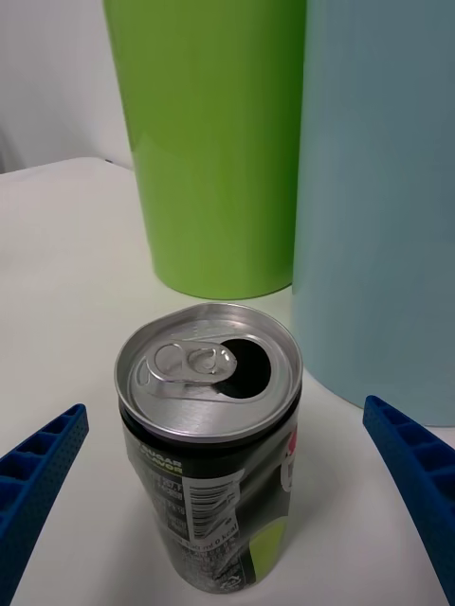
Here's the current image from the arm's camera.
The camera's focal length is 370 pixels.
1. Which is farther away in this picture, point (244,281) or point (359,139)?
point (244,281)
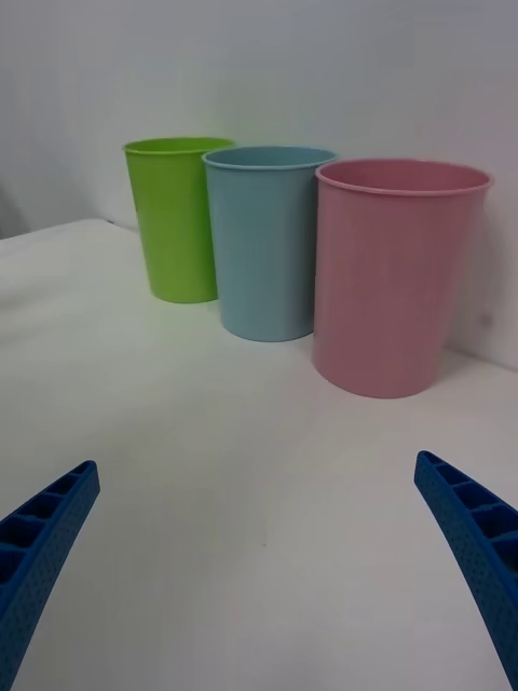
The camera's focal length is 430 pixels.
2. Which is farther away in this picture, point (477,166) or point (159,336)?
point (159,336)
